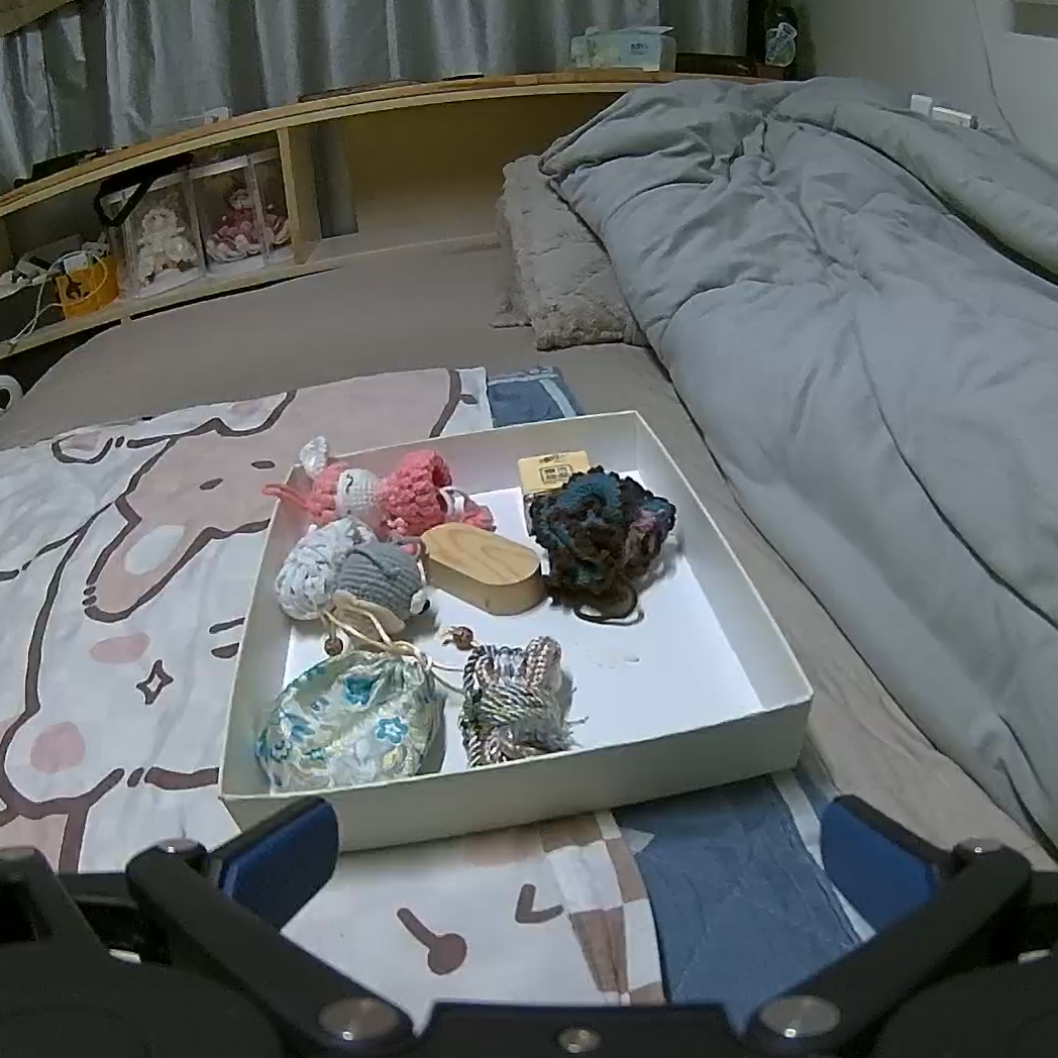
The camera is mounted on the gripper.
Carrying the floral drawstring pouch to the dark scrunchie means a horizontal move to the right in the frame.
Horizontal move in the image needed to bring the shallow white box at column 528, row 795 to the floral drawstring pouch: left.
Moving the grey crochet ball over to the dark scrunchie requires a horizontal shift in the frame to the right.
